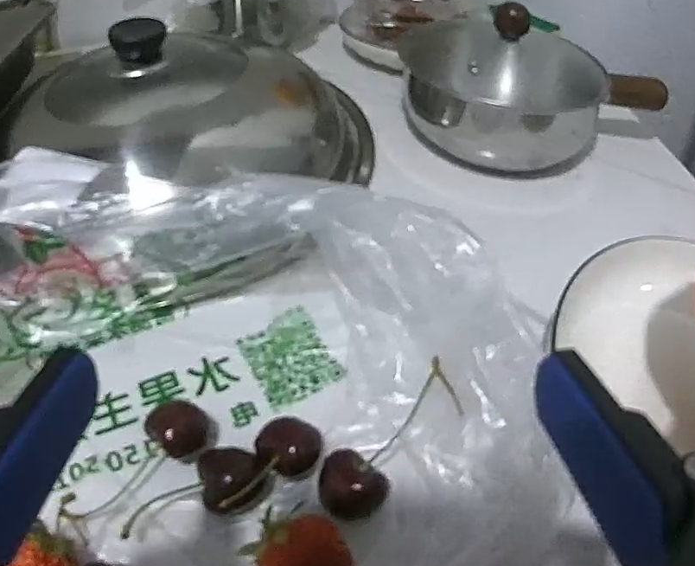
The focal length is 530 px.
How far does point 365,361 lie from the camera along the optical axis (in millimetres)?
255

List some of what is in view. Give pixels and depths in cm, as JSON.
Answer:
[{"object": "plastic bag", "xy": [402, 270], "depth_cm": 23.5}, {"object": "white plate", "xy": [617, 329], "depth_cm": 26.1}]

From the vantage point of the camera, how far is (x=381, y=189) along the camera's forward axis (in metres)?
0.36

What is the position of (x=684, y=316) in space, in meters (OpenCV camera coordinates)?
(0.197, 0.026, 0.265)

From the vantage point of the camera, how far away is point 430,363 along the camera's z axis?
220 millimetres

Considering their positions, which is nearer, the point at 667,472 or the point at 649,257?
the point at 667,472

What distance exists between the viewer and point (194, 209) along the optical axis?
0.783 ft

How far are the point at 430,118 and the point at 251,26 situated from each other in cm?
22.6

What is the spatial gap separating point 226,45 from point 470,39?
19.0 centimetres

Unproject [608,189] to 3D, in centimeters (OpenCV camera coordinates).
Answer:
(20.2, -6.5, 36.7)

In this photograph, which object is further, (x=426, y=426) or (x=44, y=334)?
(x=44, y=334)

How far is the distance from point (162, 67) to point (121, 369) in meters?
0.21

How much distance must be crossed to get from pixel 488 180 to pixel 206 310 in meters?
0.22

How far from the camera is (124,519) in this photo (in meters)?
0.20

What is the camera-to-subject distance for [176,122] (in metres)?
0.31

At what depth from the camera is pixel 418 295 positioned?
231 mm

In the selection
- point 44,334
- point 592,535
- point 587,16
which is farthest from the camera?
point 587,16

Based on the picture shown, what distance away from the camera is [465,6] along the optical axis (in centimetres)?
43.9
